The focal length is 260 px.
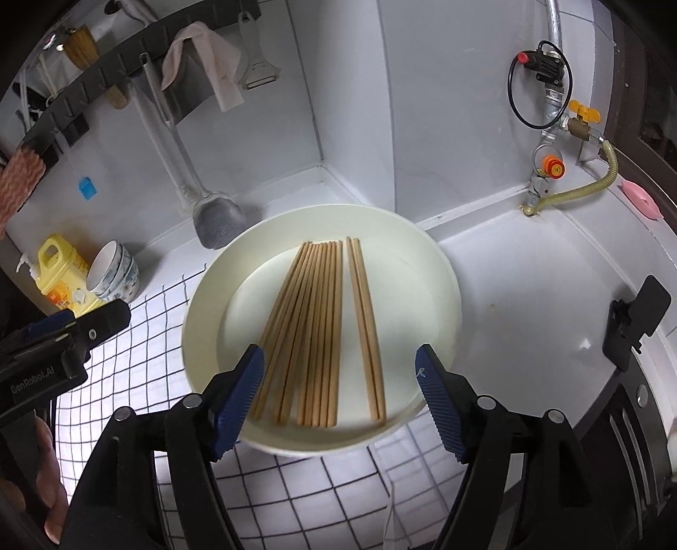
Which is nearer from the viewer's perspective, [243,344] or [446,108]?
[446,108]

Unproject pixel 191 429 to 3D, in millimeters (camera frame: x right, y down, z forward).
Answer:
(-43, 41, 59)

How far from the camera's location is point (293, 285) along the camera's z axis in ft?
1.05

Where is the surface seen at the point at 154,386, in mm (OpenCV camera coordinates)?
(-270, 142, 290)

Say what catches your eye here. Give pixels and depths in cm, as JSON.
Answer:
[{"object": "cream round dish", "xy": [427, 262], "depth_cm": 27.6}]

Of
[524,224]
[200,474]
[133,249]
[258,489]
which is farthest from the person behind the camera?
[133,249]

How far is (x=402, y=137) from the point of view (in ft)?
0.76

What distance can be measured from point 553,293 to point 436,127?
10.85 inches

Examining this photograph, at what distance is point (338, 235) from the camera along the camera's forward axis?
0.35 meters

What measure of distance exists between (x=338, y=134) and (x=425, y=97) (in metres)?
0.18

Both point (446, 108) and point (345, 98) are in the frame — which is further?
point (345, 98)

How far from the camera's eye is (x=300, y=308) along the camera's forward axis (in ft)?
0.98

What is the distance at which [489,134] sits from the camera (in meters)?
0.26

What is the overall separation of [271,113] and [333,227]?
0.841 ft

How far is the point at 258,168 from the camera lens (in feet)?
1.46

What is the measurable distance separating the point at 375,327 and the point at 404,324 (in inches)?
1.20

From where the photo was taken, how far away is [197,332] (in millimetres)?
260

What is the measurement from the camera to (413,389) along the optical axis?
0.23m
